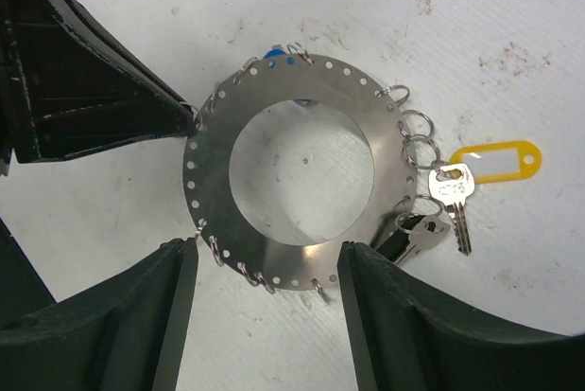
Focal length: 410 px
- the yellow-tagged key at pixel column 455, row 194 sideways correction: Right: 4.4 inches.
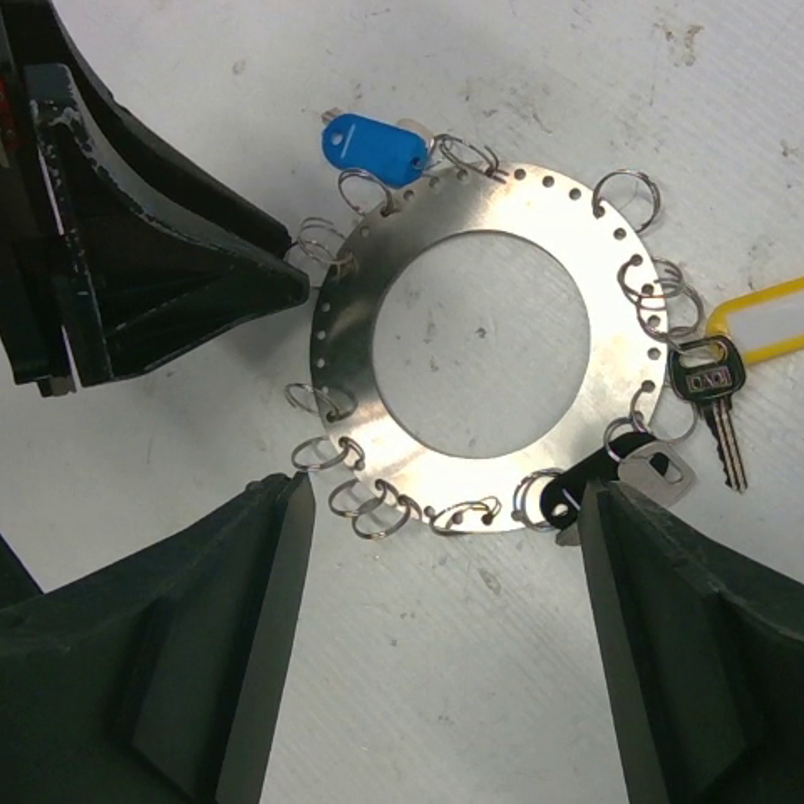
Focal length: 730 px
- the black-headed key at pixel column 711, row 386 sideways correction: Right: 3.5 inches.
